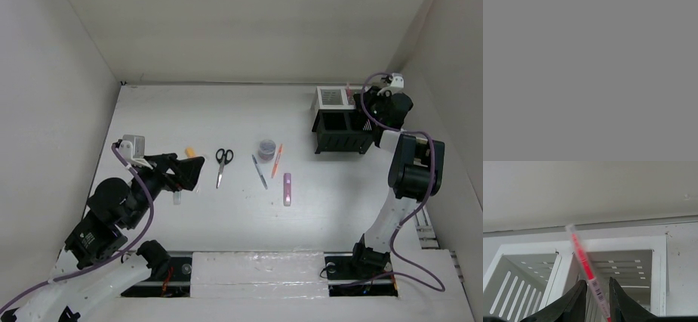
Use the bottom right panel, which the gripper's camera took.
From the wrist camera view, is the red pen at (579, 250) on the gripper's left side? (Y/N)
Y
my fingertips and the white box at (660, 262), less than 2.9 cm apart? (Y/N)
N
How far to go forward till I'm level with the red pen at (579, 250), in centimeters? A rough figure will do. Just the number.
4
